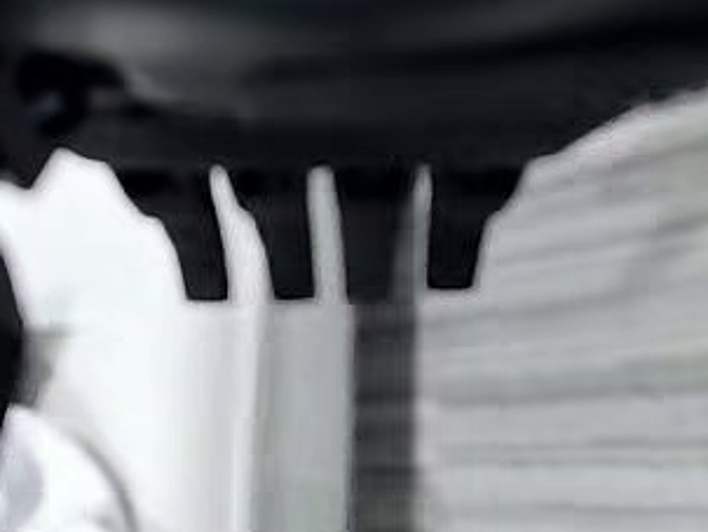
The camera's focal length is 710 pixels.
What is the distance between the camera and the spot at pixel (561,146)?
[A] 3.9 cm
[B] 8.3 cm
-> [B] 8.3 cm
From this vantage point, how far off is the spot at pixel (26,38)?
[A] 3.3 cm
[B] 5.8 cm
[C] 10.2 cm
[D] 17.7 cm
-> [B] 5.8 cm
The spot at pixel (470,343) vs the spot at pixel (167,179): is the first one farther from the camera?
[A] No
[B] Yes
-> [B] Yes
